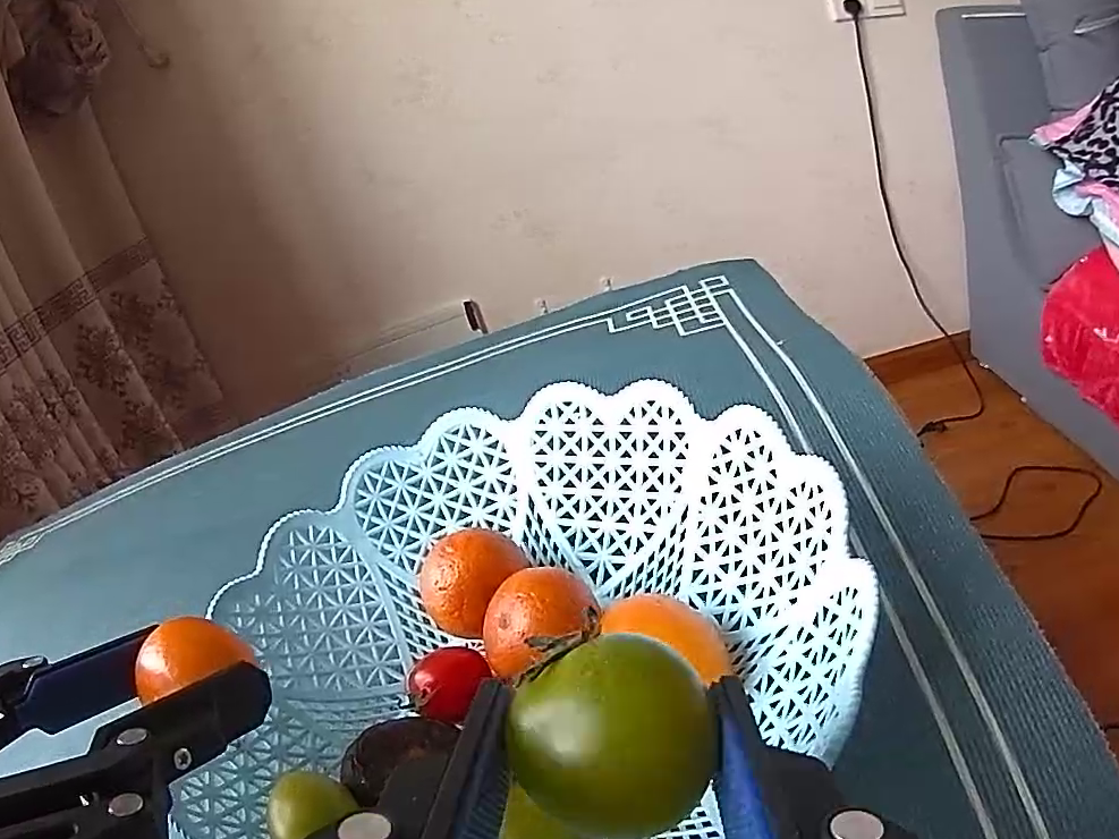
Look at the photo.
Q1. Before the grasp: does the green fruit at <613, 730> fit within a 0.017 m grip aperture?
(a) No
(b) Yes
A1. a

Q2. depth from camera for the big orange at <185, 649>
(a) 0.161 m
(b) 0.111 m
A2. a

